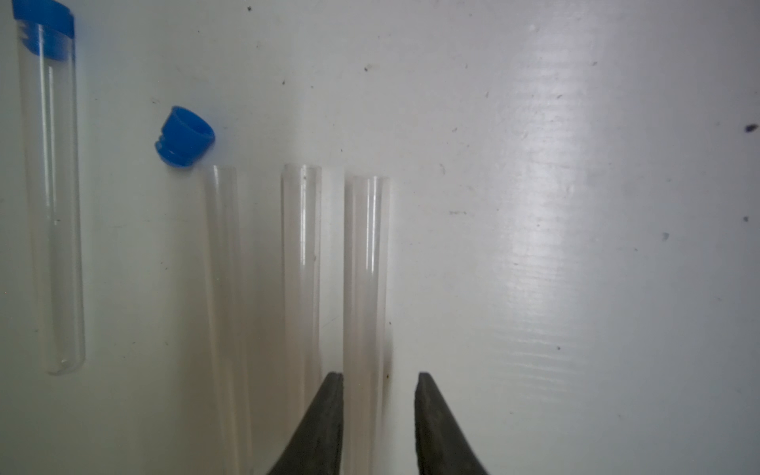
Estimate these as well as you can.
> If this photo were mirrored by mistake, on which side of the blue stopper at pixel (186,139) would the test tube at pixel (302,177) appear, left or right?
Left
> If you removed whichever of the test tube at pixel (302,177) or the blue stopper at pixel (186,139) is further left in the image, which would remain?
The test tube
